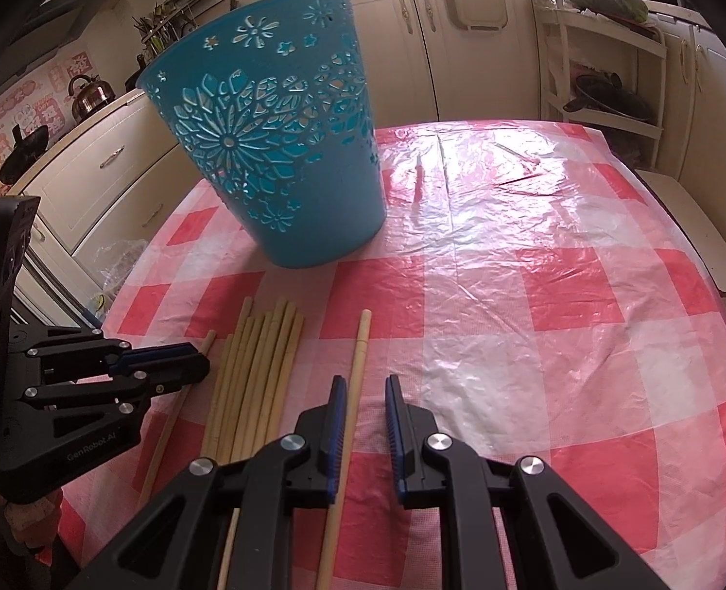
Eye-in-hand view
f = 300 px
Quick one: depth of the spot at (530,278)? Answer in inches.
Roughly 5.7 inches.

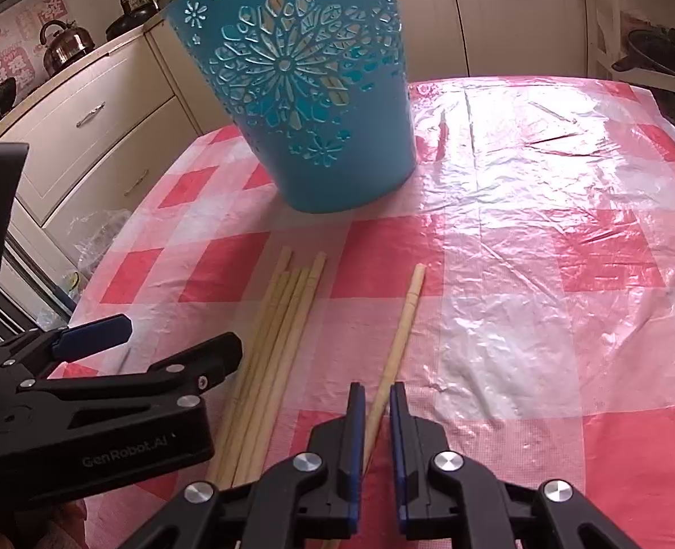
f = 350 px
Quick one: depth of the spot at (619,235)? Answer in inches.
Roughly 5.3 inches.

